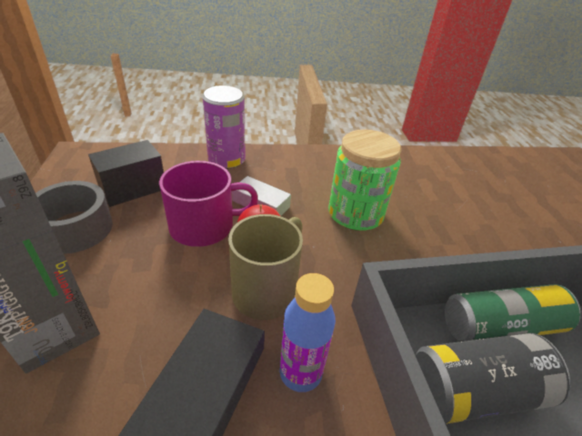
3D distance between the can @ (512, 312) and the jar @ (364, 179): 9 inches
the surface at (31, 371) depth (from camera): 15 inches
farther from viewpoint the can @ (512, 312) vs the jar @ (364, 179): The jar
Euclidean distance the surface at (245, 111) to the surface at (139, 421): 107 inches
depth to the box @ (265, 195): 22 inches
the surface at (466, 259) z-depth: 17 inches
